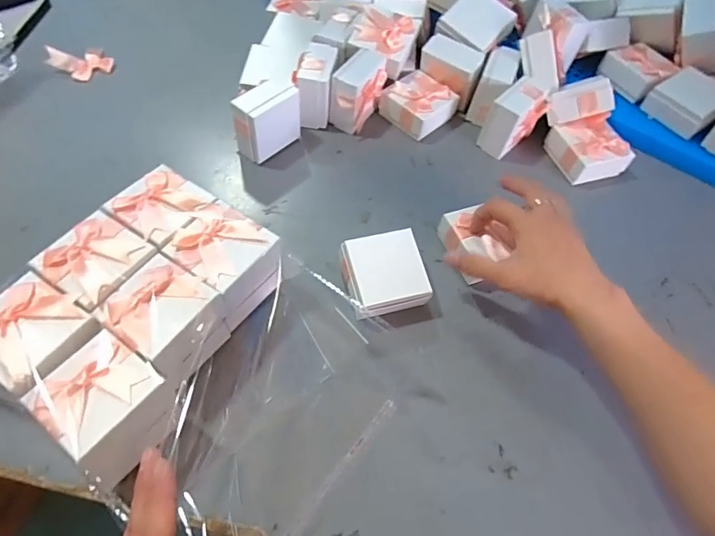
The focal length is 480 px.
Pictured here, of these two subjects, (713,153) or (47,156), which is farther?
(713,153)

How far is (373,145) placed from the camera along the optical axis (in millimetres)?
596

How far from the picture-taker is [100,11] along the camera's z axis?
27.40 inches

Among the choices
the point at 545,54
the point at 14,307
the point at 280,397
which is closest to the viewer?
the point at 14,307

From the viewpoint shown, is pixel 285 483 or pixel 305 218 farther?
pixel 305 218

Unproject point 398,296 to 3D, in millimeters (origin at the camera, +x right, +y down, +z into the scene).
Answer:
(37, 26, 446)

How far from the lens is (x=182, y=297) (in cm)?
36.4

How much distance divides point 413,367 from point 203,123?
1.276 ft

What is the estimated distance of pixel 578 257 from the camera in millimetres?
415

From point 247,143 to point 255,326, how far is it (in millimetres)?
221

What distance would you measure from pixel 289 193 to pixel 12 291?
28.0cm

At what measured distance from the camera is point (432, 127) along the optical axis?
59.6 cm

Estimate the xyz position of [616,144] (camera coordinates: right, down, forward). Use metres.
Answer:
(0.302, -0.145, 0.577)

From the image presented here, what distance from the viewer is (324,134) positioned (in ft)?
1.964

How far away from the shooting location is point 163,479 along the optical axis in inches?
10.72

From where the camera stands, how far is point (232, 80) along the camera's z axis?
2.000 ft

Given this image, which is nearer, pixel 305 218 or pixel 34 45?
pixel 305 218

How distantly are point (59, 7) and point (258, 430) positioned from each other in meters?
0.691

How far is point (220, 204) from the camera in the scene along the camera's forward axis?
0.424m

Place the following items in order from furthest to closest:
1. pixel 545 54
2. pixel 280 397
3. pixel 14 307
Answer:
pixel 545 54
pixel 280 397
pixel 14 307

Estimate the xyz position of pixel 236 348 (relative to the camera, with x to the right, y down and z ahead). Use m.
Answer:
(-0.110, 0.072, 0.429)

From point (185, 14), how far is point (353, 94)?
329 mm

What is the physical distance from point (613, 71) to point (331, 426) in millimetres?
592
